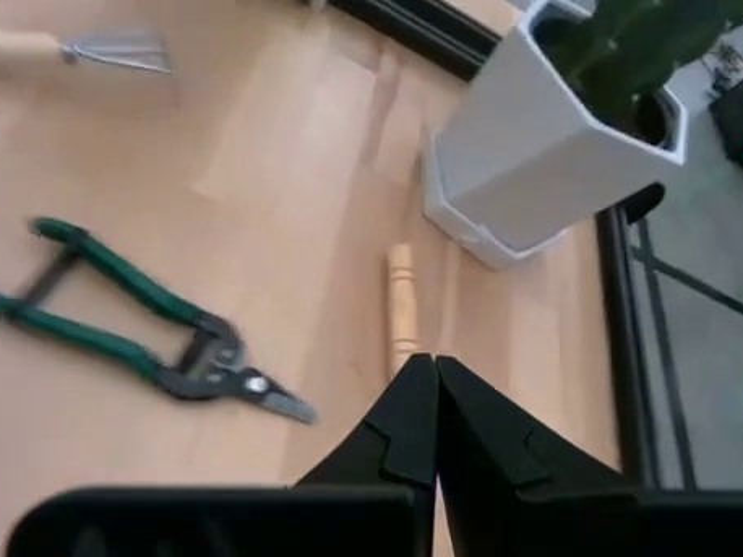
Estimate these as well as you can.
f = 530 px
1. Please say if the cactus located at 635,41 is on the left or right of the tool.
right
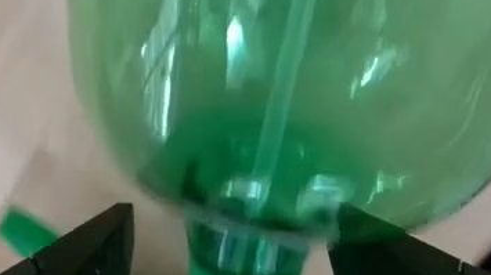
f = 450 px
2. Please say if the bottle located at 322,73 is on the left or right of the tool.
right
